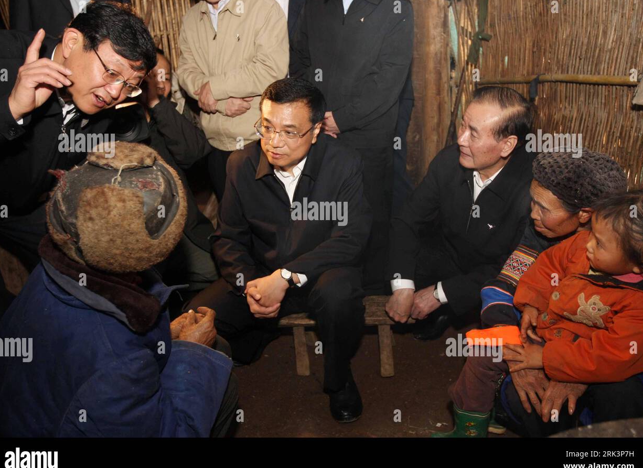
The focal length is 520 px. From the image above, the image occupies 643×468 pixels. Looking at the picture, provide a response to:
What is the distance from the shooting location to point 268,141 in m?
2.98

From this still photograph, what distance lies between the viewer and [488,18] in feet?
13.6

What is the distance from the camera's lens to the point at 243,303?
3205 millimetres

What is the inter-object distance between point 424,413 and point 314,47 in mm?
2571

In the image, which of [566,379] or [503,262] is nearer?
[566,379]

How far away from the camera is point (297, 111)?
2914 millimetres

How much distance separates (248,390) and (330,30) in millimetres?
2497

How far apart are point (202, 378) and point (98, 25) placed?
174 cm

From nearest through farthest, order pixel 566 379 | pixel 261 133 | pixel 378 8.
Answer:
pixel 566 379 < pixel 261 133 < pixel 378 8

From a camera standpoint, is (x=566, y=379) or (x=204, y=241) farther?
(x=204, y=241)

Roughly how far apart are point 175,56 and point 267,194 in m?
1.91

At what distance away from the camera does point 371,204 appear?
4.05 metres

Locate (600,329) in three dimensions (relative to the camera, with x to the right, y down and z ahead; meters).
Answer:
(1.14, 0.39, 2.14)

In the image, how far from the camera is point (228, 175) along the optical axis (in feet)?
10.5

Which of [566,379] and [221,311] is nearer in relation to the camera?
[566,379]

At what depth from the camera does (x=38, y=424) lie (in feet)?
5.33

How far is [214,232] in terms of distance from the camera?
11.4ft

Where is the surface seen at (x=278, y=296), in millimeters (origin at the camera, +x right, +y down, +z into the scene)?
(-246, 362, 3002)

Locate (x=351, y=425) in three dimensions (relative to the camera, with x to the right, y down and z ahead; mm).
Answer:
(165, 1072, 2916)

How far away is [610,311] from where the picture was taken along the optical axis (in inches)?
82.7

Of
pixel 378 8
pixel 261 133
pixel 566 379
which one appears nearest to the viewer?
pixel 566 379

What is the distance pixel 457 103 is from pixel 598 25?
5.61 ft

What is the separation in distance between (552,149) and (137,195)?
2.19 metres
